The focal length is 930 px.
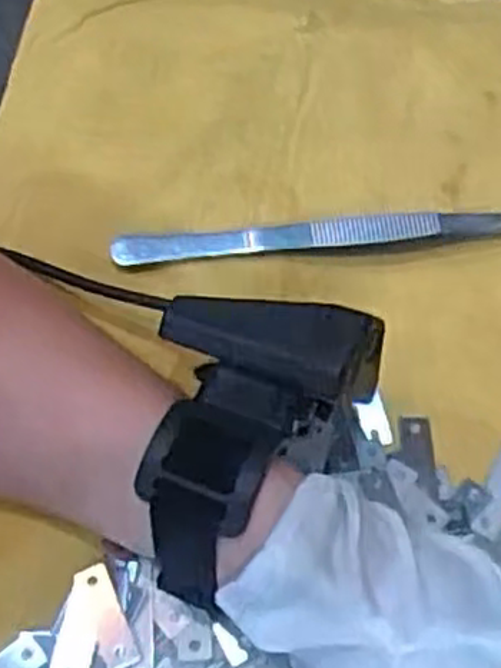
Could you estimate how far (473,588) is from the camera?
262 millimetres

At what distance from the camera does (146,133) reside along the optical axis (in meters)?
0.381

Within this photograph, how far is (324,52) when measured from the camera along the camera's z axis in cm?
38.7

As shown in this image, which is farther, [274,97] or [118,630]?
[274,97]

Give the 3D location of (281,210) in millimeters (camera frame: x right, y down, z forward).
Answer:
(13, -52, 390)

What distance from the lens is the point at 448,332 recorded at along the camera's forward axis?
372 millimetres

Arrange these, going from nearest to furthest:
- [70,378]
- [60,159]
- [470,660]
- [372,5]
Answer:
[470,660] → [70,378] → [60,159] → [372,5]

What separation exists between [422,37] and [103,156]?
0.143 m

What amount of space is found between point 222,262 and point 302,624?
15.4 centimetres

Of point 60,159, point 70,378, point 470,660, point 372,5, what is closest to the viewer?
point 470,660

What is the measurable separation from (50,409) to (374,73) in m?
0.203

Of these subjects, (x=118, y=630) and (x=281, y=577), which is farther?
(x=118, y=630)

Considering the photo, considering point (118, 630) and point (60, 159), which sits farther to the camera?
point (60, 159)

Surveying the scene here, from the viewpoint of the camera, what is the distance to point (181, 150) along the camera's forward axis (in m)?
0.379

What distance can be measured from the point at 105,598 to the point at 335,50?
0.237m

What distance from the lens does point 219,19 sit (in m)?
0.400

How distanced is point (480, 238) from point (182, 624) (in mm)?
190

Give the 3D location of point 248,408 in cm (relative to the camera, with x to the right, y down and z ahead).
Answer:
(-0.1, 2.3, 29.6)

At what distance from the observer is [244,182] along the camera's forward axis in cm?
38.1

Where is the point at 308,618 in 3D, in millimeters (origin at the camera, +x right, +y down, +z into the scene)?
(15, 77, 257)

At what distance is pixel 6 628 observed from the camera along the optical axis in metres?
0.316

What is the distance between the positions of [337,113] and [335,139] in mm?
11

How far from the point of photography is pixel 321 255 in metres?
0.372
